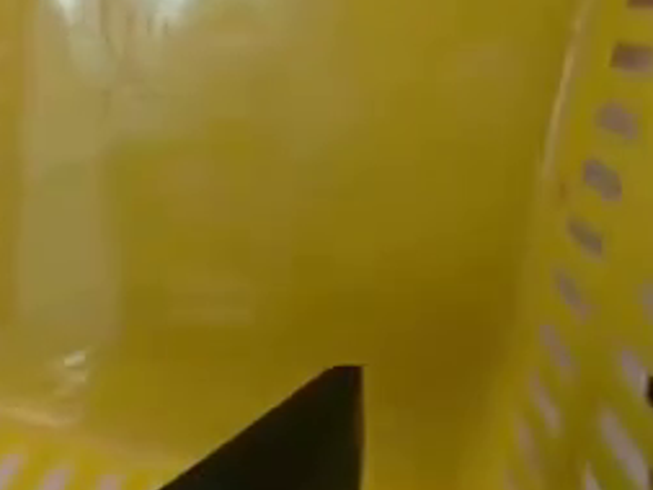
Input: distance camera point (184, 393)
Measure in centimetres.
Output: It's about 12.1 centimetres away.
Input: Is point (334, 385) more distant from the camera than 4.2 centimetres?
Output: yes
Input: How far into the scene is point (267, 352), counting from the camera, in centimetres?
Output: I'd say 11.8 centimetres.
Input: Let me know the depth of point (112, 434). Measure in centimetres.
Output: Roughly 12.4 centimetres.
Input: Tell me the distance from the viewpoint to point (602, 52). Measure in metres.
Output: The camera is 0.093 metres from point (602, 52).
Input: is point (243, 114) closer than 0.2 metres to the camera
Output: yes
